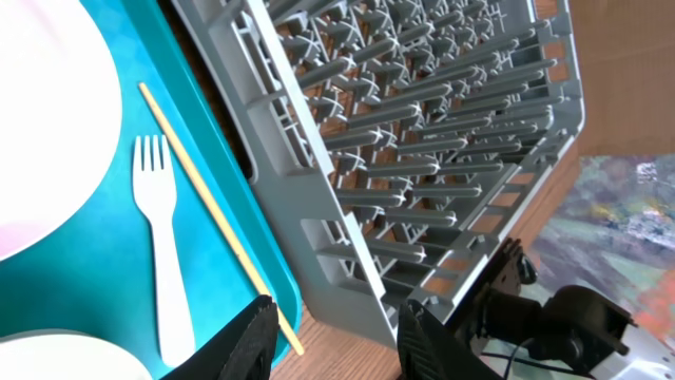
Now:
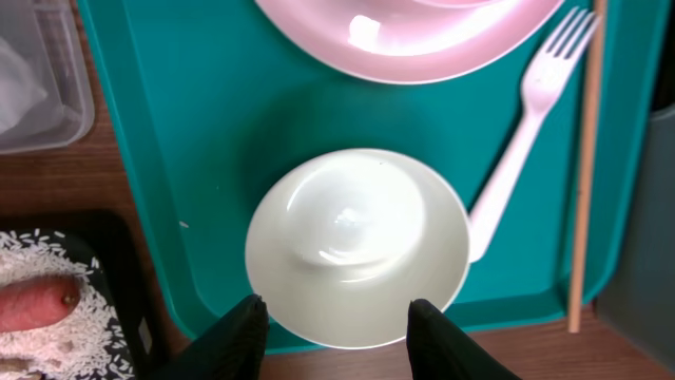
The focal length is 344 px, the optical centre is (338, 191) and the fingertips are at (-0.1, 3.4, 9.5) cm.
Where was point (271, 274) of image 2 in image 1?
out of view
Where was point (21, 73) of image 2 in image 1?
out of view
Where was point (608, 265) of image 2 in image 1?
[294, 289]
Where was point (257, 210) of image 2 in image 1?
out of view
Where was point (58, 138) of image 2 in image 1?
out of view
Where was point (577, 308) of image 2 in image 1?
[292, 335]
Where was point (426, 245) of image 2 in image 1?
out of view
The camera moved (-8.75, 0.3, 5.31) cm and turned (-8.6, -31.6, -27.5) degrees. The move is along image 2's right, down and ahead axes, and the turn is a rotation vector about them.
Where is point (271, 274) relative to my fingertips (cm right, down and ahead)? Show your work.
In image 1: out of view, so can't triangulate
Depth ≈ 18.8 cm
Right of the camera = (x - centre x) × depth / focal length = (271 - 338) × 18.8 / 344 = -3.7 cm
Down from the camera = (y - centre y) × depth / focal length = (274 - 191) × 18.8 / 344 = 4.5 cm
From the fingertips = (right, down, depth) - fingertips = (-3.7, 4.5, 18.8) - (-0.1, 3.4, 9.5) = (-3.6, 1.1, 9.3) cm
Is that point where the fingertips would close? no
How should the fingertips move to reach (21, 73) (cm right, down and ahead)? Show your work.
In image 1: out of view, so can't triangulate
Depth ≈ 16.5 cm
Right of the camera ≈ -15.4 cm
Down from the camera ≈ -5.7 cm
From the fingertips = (right, down, depth) - fingertips = (-15.4, -5.7, 16.5) - (-0.1, 3.4, 9.5) = (-15.3, -9.1, 7.0) cm
Is that point where the fingertips would close? no
